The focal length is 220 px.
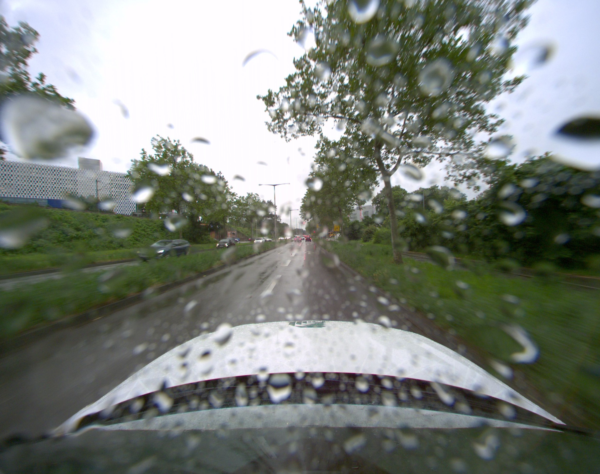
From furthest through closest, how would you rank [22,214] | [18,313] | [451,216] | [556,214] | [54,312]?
[22,214] > [451,216] > [556,214] > [54,312] > [18,313]

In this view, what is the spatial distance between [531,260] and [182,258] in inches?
575

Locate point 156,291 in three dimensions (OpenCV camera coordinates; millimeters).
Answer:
(-4031, 1498, 6114)

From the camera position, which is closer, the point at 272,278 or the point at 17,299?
the point at 17,299

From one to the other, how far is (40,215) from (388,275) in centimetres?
3828

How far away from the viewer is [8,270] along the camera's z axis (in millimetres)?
9666

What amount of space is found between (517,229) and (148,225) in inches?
2021

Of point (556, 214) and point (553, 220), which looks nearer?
point (553, 220)

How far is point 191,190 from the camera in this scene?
22.3 meters

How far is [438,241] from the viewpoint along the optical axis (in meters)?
20.7

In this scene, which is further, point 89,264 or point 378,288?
point 89,264

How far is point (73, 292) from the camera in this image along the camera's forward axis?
174 inches

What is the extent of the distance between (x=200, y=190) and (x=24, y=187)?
103995mm

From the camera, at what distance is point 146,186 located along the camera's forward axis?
2152 centimetres

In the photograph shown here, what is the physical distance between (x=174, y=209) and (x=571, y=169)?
28.8 m

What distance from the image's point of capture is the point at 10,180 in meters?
76.5

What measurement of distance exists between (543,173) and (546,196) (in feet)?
2.98

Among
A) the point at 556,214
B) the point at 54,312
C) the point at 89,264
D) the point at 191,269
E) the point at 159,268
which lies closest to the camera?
the point at 54,312

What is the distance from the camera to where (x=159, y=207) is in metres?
21.9

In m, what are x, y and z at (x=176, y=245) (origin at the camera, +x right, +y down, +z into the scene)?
(-9.47, 0.74, 16.72)

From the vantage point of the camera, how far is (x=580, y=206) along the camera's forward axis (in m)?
8.60

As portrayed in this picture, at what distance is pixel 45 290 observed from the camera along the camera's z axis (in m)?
3.81

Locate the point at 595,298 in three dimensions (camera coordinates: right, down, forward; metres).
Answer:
(5.56, 1.18, 4.28)
